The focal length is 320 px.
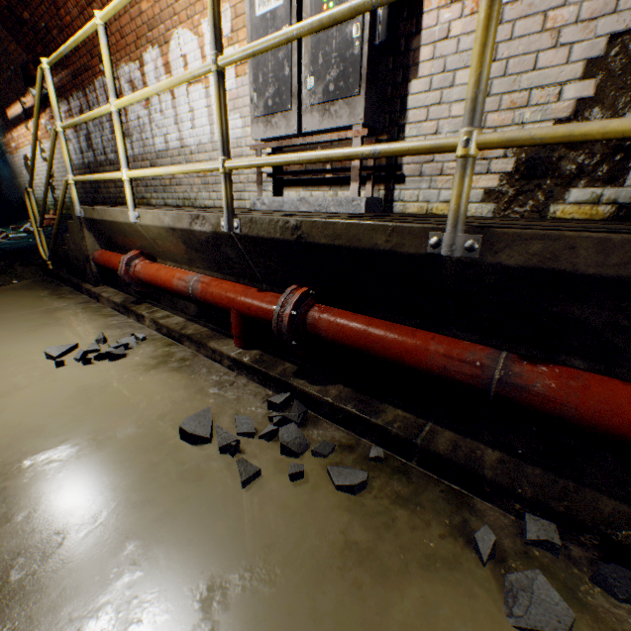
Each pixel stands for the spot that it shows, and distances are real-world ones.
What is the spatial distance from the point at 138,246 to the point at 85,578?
2743 mm

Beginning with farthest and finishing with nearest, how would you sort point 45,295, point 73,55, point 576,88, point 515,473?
point 73,55, point 45,295, point 576,88, point 515,473

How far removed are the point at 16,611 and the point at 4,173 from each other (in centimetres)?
1519

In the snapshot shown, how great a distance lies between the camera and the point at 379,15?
2108mm

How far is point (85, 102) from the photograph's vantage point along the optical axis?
5.59 m

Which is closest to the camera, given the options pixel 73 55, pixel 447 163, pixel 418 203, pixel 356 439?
pixel 356 439

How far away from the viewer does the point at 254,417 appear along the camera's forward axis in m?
1.65

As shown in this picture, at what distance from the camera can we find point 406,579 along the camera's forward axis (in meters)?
0.95

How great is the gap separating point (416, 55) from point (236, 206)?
2390 mm

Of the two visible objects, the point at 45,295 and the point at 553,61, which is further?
the point at 45,295

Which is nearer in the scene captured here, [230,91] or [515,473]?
[515,473]

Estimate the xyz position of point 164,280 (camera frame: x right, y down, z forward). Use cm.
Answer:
(-121, -28, 254)

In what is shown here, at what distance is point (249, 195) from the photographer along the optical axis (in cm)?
368

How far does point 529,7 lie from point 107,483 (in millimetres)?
3242

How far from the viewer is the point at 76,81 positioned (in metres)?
5.53

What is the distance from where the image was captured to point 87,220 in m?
3.32

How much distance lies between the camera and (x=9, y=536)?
3.45ft

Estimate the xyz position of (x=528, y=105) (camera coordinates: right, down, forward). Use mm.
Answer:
(1306, -1288, 1949)

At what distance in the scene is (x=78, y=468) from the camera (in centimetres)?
132

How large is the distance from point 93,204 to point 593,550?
8495 millimetres

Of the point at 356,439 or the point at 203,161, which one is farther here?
the point at 203,161

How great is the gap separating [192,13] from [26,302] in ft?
11.8

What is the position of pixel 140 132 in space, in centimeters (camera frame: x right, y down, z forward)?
(-264, -276, 477)
